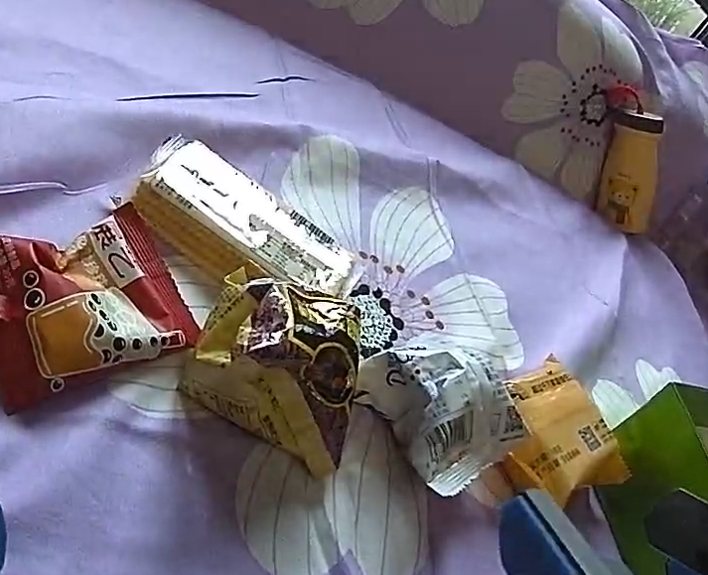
Do you think the spot at <208, 100> or the spot at <514, 250> is closer to the camera? -> The spot at <208, 100>
Please verify whether the lens is less than 50 centimeters from the spot at <80, 78>. Answer yes or no. -> Yes
What distance separates the spot at <389, 277> from the spot at <195, 355>? -> 14.9 centimeters
